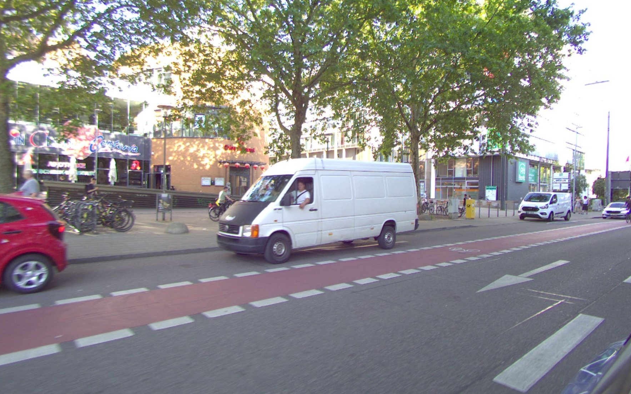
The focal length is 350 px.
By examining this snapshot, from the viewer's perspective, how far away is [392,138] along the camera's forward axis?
28251 mm

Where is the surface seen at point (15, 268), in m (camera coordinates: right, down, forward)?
(-4.94, 1.14, 5.75)

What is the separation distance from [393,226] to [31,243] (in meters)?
8.54

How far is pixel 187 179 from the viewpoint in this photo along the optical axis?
36.8m

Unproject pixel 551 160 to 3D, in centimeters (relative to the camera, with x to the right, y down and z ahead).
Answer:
(3687, -547, 5641)

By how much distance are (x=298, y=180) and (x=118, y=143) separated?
110 ft

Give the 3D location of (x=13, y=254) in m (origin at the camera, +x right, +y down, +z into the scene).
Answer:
(-4.46, 0.81, 5.13)

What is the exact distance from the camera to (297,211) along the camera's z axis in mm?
8325

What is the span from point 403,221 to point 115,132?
34.7m

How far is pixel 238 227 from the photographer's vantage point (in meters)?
7.89

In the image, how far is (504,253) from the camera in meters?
9.76

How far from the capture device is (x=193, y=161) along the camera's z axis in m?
36.8

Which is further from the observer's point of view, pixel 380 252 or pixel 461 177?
pixel 461 177

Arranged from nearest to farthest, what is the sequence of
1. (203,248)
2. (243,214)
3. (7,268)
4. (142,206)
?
(7,268) → (243,214) → (203,248) → (142,206)

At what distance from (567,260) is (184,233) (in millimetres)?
10844

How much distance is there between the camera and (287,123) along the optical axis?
73.4 feet

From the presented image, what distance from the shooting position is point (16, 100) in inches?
374

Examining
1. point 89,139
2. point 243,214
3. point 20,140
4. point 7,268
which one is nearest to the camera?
point 7,268

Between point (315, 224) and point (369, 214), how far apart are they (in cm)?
200

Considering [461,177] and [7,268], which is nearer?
[7,268]

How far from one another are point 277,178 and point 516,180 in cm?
4673

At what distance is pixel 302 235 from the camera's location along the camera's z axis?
8.49 metres

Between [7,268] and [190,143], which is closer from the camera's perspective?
[7,268]
